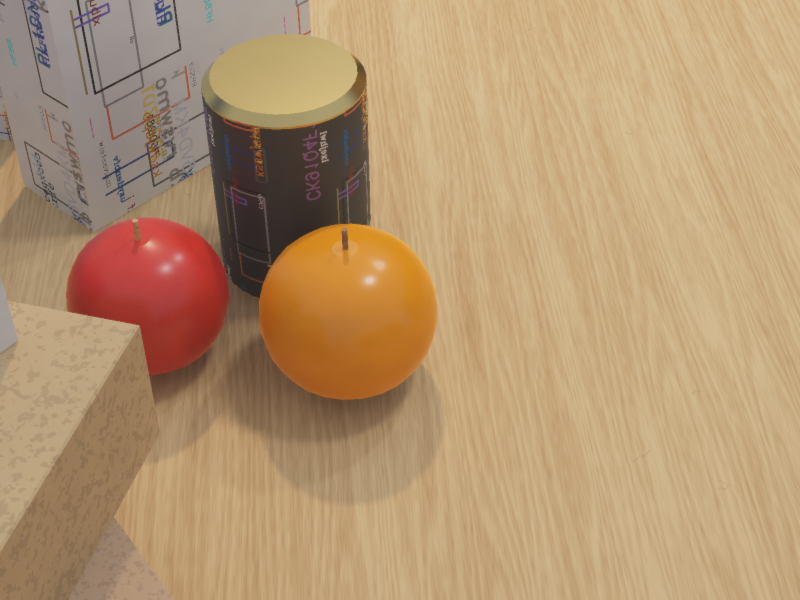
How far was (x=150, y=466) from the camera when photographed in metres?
0.57

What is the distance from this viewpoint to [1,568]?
0.40 m

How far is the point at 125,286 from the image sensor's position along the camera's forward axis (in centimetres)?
56.8

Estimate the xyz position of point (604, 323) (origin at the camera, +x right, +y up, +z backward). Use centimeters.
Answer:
(9.7, -1.1, -63.6)

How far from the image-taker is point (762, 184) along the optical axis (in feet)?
2.35

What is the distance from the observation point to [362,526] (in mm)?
547

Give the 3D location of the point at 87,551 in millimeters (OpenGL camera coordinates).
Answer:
(-107, -86, -458)

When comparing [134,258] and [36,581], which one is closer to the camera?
[36,581]

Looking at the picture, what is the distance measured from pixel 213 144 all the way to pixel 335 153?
0.06 metres

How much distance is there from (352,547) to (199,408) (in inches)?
4.11

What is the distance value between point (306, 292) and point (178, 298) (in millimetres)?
58

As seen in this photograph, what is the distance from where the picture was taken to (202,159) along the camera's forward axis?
726 millimetres

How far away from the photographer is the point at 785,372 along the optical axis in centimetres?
61.0

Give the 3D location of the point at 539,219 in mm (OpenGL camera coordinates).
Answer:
(72, 42, -695)

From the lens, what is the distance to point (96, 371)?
1.478 ft

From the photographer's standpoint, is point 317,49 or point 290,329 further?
point 317,49

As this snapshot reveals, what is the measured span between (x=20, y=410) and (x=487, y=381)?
23.6 cm

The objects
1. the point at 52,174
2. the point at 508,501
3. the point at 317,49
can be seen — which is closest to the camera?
the point at 508,501

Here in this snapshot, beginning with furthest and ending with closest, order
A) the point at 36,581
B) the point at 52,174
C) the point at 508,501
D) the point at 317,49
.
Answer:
the point at 52,174 > the point at 317,49 > the point at 508,501 > the point at 36,581

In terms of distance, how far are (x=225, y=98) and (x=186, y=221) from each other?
0.13 metres

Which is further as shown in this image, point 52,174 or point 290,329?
point 52,174

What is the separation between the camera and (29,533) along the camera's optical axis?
0.41 m

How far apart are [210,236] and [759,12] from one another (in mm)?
392
